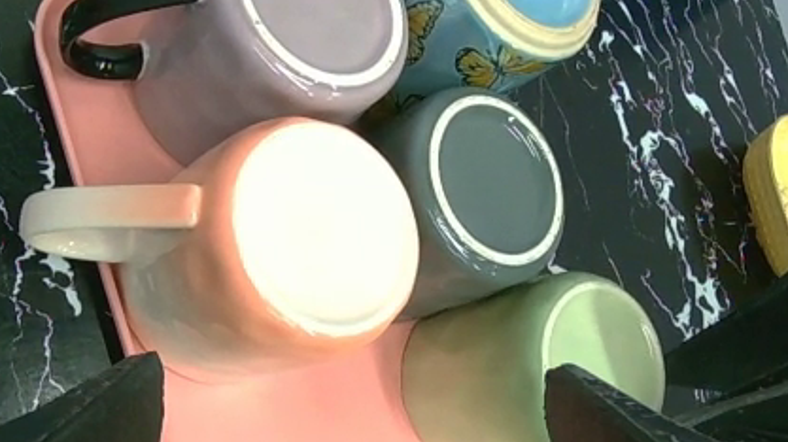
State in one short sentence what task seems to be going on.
The gripper seems to be placing mugs upside down on a tray or picking them up from it.
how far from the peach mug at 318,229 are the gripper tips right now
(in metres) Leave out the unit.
0.096
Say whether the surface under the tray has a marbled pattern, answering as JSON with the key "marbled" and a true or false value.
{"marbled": true}
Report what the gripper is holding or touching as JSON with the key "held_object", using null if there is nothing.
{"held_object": null}
